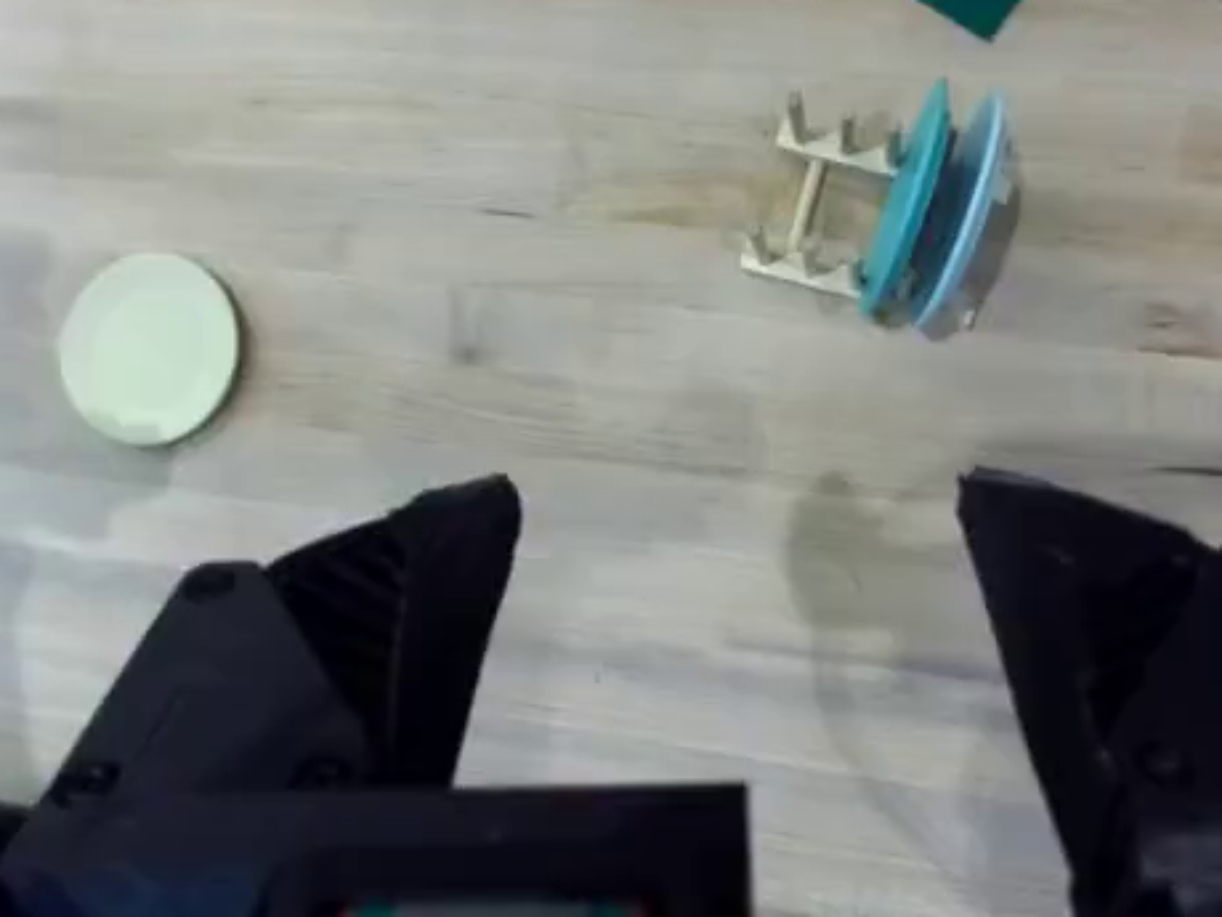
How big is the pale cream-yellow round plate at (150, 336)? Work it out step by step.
True size: about 11.8 cm
Edges: (83, 417), (218, 282)
Size in the image = sqrt((218 - 83)^2 + (417 - 282)^2) = 191 px
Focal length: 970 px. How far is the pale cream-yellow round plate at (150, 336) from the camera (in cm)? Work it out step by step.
Distance = focal length * true size / size in the image = 970 * 11.8 / 191 = 59.9 cm
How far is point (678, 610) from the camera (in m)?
0.53
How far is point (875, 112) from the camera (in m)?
0.53
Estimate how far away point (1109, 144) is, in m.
0.51
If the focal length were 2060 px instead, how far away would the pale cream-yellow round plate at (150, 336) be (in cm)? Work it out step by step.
Distance = focal length * true size / size in the image = 2060 * 11.8 / 191 = 127.3 cm
